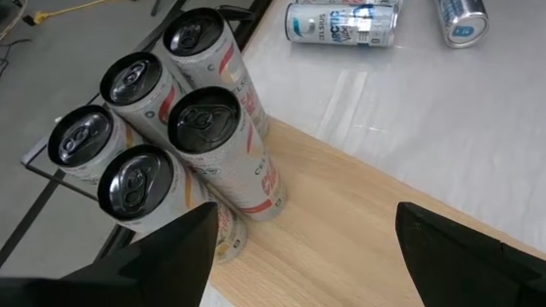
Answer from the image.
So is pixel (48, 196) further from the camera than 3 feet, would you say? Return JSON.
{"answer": true}
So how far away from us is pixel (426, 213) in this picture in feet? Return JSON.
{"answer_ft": 0.3}
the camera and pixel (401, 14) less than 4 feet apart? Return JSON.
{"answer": true}
